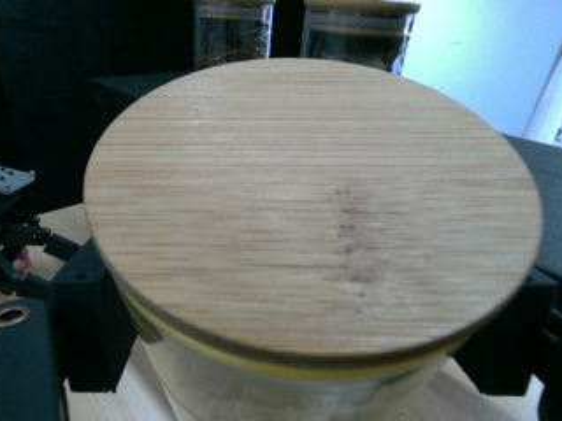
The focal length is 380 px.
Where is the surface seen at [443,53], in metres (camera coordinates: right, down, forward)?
(0.676, -0.659, 1.660)

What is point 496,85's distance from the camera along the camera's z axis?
1587 mm

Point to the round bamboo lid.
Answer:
(309,206)

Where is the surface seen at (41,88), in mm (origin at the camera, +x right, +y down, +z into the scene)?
(-729, -372, 1091)

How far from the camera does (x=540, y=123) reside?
5.678ft

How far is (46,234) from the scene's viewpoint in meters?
0.396

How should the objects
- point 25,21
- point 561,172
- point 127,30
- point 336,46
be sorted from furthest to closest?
point 127,30 → point 25,21 → point 561,172 → point 336,46

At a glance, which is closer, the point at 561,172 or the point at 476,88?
the point at 561,172

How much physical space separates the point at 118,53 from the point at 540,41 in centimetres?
149.4

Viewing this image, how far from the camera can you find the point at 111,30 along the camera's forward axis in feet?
3.819

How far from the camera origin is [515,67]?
1531 millimetres

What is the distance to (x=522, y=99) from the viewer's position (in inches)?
61.12

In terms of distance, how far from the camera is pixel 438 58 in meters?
1.678

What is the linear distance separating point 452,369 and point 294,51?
1.526 metres

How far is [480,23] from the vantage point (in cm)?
155.7

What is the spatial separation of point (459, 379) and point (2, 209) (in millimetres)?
453

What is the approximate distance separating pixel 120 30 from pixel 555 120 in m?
2.030

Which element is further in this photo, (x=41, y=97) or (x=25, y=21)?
(x=41, y=97)
